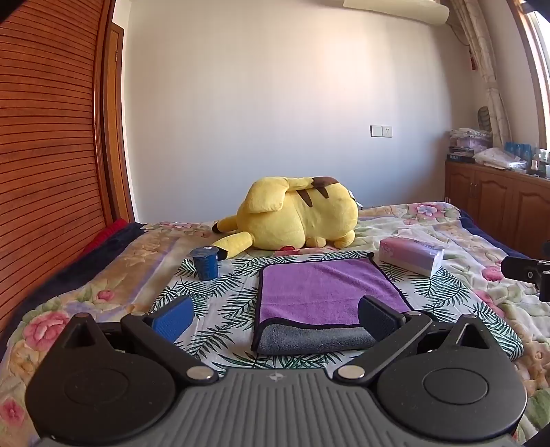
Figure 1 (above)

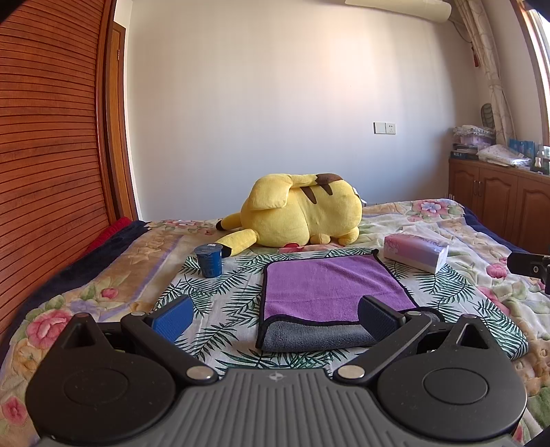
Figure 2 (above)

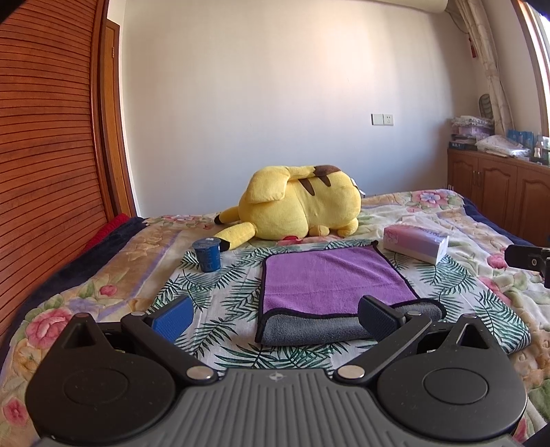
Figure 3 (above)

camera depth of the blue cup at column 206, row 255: 55 cm
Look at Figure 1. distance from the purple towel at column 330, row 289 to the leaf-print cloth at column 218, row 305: 22 cm
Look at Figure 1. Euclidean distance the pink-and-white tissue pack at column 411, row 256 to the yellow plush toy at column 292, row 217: 35 cm
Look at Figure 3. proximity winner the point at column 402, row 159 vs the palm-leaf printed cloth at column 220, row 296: The palm-leaf printed cloth at column 220, row 296
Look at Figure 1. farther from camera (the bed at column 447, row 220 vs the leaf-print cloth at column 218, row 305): The bed
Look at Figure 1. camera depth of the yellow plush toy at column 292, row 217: 74 cm
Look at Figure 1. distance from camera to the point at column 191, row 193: 174 cm
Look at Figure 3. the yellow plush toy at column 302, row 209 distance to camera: 74 cm
